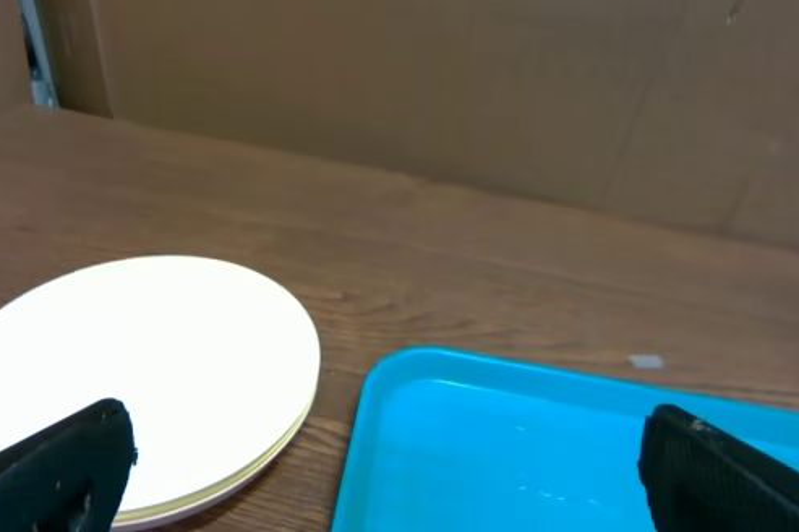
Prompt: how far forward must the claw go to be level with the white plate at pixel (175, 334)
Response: 8.0 in

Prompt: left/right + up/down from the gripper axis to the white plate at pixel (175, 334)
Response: left 5.3 in, down 5.1 in

